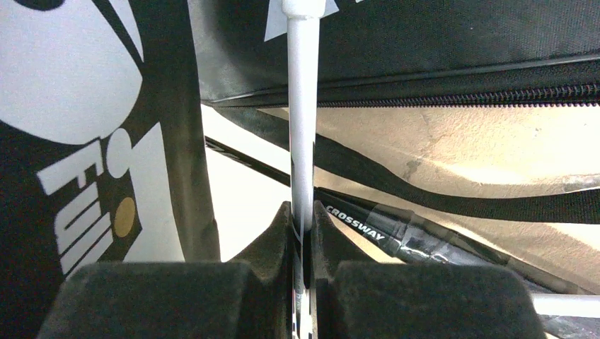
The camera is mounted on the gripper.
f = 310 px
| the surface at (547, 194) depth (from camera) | 136 mm |
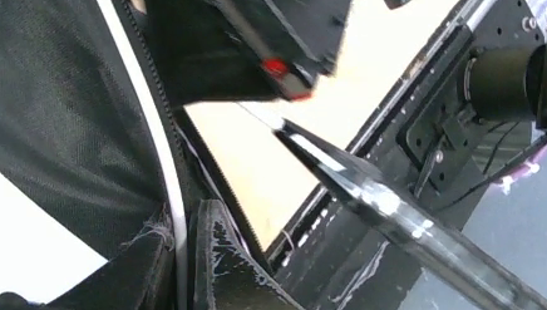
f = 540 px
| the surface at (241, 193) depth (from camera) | 368 mm |
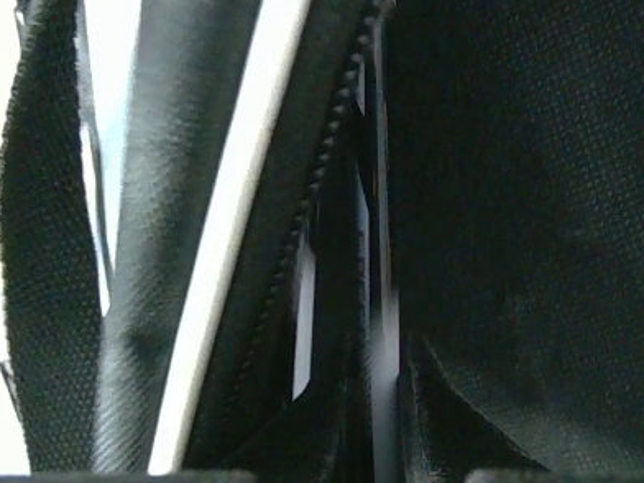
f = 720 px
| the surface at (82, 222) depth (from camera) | 111 mm |
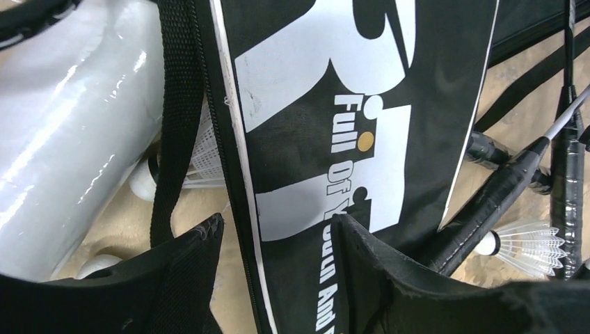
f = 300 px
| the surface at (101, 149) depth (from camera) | 127 mm |
